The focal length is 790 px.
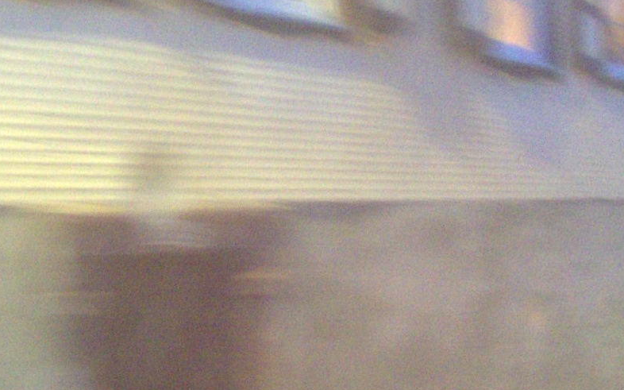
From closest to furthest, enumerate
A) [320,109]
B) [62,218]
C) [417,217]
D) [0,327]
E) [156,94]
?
[0,327], [62,218], [156,94], [320,109], [417,217]

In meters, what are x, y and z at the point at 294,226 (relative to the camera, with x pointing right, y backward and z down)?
(-0.10, -4.31, 0.17)

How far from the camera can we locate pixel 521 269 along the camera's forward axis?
5811mm

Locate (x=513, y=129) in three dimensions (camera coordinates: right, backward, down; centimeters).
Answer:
(139, -588, -44)

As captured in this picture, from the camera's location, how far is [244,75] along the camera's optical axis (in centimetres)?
416

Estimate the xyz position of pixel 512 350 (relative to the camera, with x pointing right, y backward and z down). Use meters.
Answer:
(1.37, -5.68, 1.04)

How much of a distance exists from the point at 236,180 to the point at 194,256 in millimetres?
433

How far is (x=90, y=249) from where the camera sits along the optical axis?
3.43 meters

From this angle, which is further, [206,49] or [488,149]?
[488,149]

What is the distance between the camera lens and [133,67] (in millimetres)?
3676

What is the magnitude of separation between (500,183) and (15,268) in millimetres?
3595

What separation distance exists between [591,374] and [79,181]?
4580mm

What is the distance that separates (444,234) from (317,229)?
113 cm

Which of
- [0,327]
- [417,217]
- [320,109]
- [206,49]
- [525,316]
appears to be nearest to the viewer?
[0,327]

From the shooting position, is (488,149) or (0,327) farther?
(488,149)

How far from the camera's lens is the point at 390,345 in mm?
4801

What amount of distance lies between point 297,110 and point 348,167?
49cm

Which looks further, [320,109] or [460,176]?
[460,176]

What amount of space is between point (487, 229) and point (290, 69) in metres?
1.95

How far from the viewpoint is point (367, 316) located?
4.67 m

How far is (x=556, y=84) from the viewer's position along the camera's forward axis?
20.9 feet

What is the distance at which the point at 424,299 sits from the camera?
5041 mm

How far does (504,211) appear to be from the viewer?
5.70 meters
